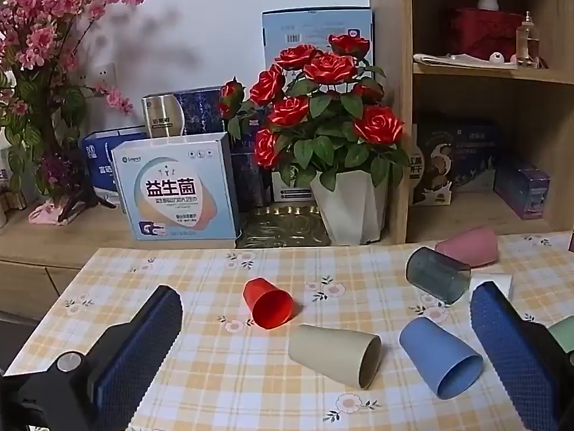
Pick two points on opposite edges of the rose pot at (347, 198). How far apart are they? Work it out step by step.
True size ~ 13.7 cm
Edge pixels: (318, 208), (385, 208)
Size in the image = 385 - 318 = 67 px
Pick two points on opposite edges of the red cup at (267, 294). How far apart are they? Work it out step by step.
True size ~ 8.2 cm
Edge pixels: (260, 277), (280, 326)
Size in the image = sqrt((280 - 260)**2 + (326 - 277)**2) = 53 px
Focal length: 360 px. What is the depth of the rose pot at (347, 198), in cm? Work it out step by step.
Distance = focal length * true size / size in the image = 360 * 13.7 / 67 = 73.6 cm
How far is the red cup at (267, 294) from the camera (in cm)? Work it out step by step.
Distance = focal length * true size / size in the image = 360 * 8.2 / 53 = 55.7 cm
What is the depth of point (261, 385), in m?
0.408
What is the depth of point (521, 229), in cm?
77.6
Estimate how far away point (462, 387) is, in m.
0.376
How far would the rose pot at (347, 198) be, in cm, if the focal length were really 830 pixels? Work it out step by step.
Distance = focal length * true size / size in the image = 830 * 13.7 / 67 = 169.7 cm
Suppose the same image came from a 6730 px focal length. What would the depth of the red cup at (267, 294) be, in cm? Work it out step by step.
Distance = focal length * true size / size in the image = 6730 * 8.2 / 53 = 1041.2 cm
